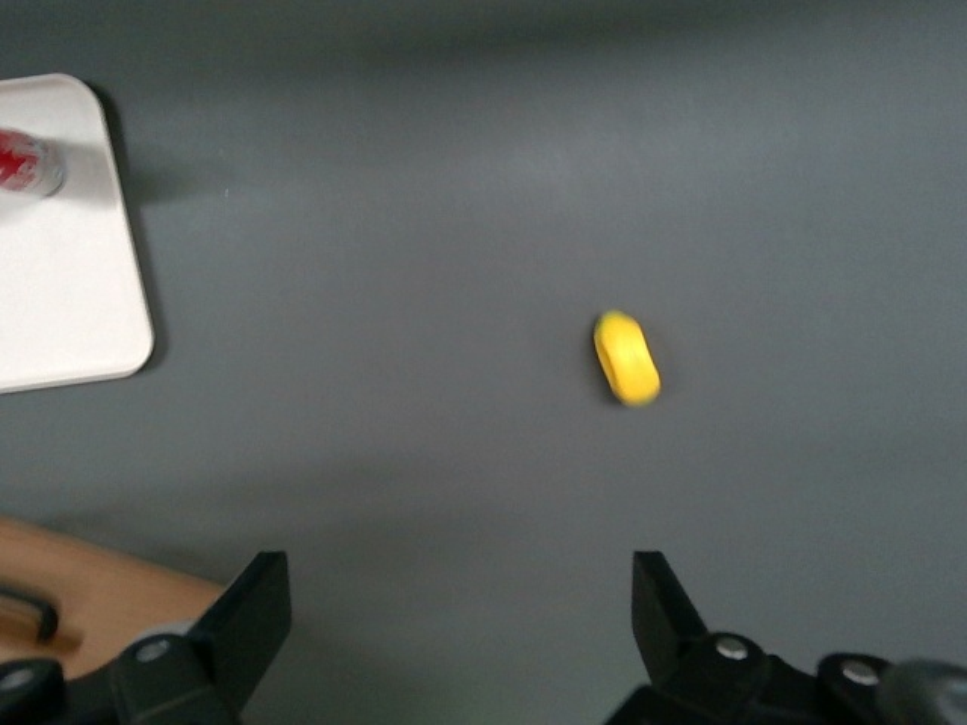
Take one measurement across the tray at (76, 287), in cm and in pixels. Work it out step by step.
True span ≈ 27.3 cm
Edge pixels: (77, 80), (77, 382)
Span in the image = 382 − 80 = 302 px
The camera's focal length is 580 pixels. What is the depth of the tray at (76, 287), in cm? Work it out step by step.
Depth = focal length × true span ÷ span in the image = 580 × 27.3 ÷ 302 = 52.4 cm
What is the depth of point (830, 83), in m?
0.52
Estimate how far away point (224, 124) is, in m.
0.52
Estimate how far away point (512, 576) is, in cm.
59.5
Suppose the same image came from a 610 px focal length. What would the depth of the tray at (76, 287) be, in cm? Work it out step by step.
Depth = focal length × true span ÷ span in the image = 610 × 27.3 ÷ 302 = 55.1 cm
